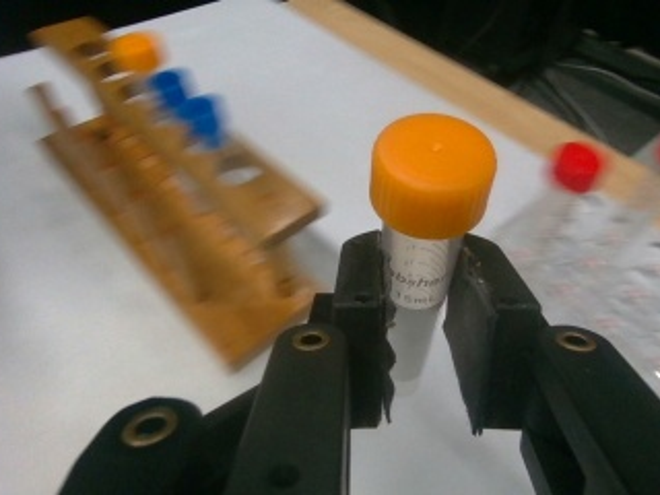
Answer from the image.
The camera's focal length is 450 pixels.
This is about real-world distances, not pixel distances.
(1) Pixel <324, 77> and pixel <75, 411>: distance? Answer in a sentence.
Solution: That's roughly 34 cm.
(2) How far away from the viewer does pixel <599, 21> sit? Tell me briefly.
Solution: 179 cm.
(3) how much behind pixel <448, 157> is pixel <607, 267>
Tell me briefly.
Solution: Around 14 cm deeper.
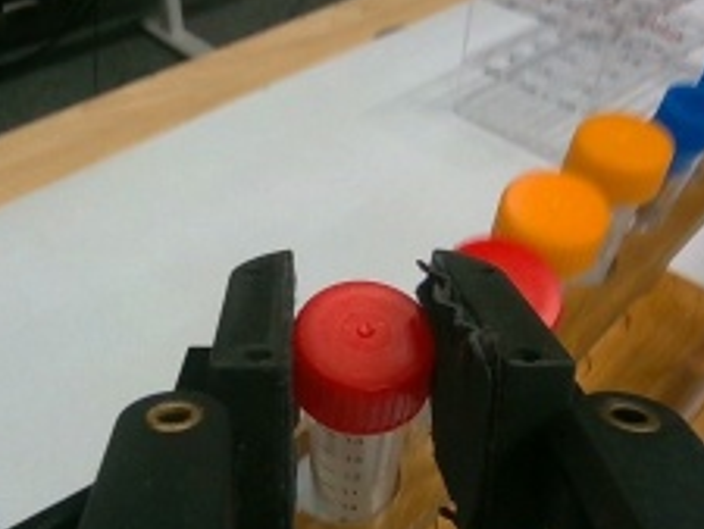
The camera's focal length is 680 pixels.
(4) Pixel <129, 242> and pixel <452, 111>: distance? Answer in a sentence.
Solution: That's roughly 21 cm.
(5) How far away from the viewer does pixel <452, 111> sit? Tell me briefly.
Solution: 41 cm.
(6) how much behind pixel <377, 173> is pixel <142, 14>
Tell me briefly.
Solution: Around 164 cm deeper.
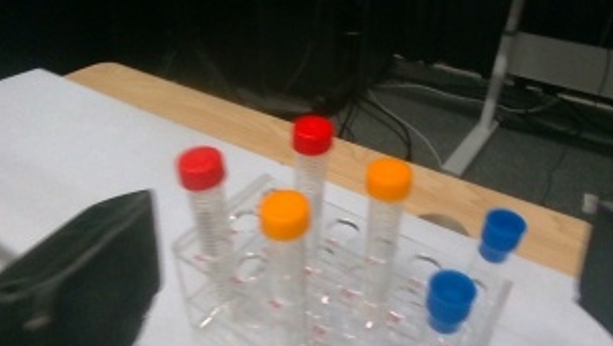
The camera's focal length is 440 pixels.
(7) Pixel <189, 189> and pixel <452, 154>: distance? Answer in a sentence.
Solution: That's roughly 148 cm.
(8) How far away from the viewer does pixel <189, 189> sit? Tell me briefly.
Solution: 19 cm.
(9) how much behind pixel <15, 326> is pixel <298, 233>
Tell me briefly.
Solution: Around 12 cm deeper.
